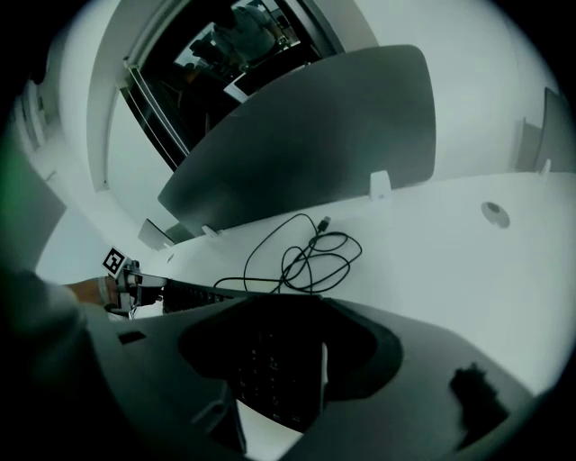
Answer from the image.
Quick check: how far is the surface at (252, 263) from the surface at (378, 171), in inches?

Roughly 12.5 inches in a straight line.

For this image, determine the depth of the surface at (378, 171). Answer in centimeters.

Around 21.2 centimeters.

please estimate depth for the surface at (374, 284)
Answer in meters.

Somewhere near 0.158 meters.

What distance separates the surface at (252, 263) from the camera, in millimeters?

Estimated at 293 millimeters.

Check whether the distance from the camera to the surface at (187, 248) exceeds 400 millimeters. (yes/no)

yes

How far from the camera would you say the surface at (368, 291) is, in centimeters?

Maybe 15.7 centimeters.

